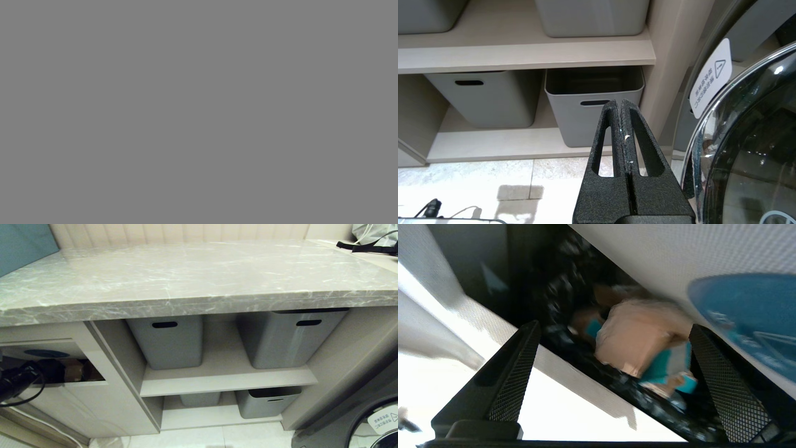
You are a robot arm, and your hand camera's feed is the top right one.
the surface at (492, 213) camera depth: 69.0 centimeters
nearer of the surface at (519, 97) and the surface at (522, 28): the surface at (522, 28)
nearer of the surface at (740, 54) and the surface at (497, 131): the surface at (740, 54)
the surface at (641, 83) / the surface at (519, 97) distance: 36.7 centimeters
